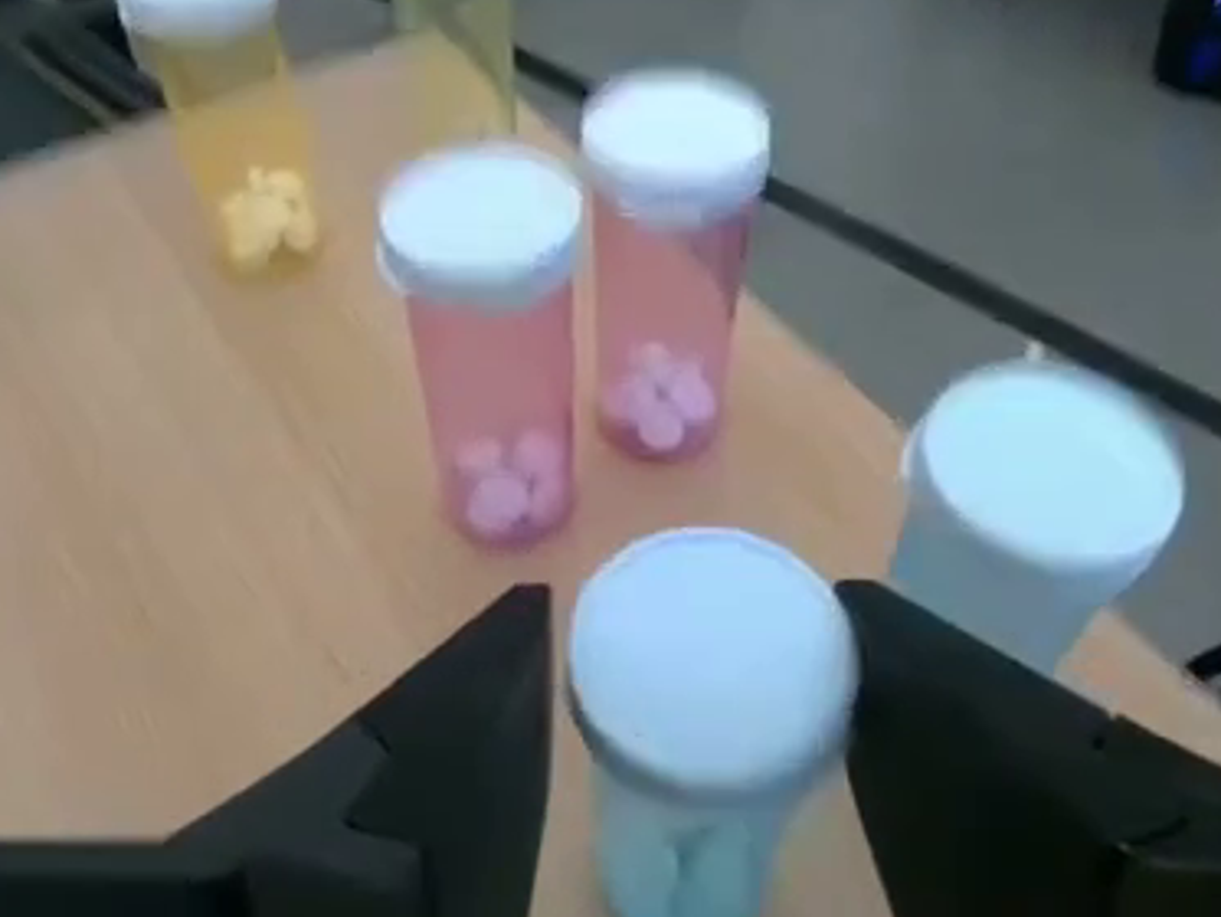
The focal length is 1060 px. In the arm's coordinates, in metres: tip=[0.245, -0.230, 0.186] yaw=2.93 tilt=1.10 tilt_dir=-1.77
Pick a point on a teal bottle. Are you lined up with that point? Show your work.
Teal bottle: at (711, 705)
Going straight down, the gripper lands at: (689, 622)
Gap right in the image: about 0.000 m
Gap up in the image: about -0.015 m
Image right, in the arm's axes = (cos(yaw), sin(yaw)) = (cos(2.93), sin(2.93)) = (-0.978, 0.210)
Image up, in the arm's axes = (-sin(yaw), cos(yaw)) = (-0.210, -0.978)
Move = gap right * image right + gap up * image up = 0.000 * (-0.978, 0.210) + (-0.015) * (-0.210, -0.978) = (0.003, 0.015) m
Target = tip + move = (0.245, -0.230) + (0.003, 0.015) = (0.248, -0.215) m
Length of the move = sqrt(0.003^2 + 0.015^2) = 0.015 m
Lined up (within 0.02 m)? 0.015 < 0.02, so yes
